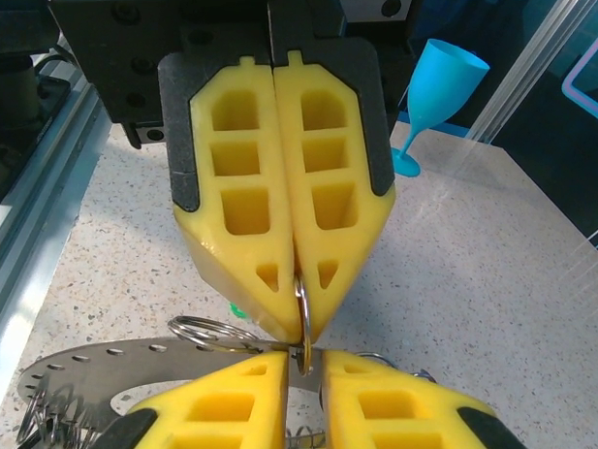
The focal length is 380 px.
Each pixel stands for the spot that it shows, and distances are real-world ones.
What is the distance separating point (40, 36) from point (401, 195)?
0.42 metres

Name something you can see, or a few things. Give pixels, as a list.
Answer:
- small silver ring [302,302]
- blue glass [443,83]

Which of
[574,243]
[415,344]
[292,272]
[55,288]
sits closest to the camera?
[292,272]

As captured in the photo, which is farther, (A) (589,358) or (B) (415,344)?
(A) (589,358)

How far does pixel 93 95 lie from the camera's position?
45.5 centimetres

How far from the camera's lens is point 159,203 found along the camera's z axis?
1.164 feet

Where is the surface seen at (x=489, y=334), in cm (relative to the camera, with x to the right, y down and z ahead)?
(18.8, 10.8, 36.9)

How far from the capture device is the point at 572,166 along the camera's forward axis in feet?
2.11

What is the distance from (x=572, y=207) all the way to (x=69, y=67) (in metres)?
0.78

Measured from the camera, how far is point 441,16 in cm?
65.8

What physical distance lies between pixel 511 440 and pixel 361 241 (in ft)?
0.15

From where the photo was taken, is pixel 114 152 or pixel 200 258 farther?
pixel 114 152

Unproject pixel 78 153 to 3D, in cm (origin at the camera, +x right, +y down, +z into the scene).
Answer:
(-22.6, -7.2, 38.5)

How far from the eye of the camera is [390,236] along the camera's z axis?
17.06 inches

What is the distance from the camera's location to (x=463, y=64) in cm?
44.4

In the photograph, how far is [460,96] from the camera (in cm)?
47.8

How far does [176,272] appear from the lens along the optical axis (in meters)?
0.30

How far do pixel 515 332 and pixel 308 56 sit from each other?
394 mm
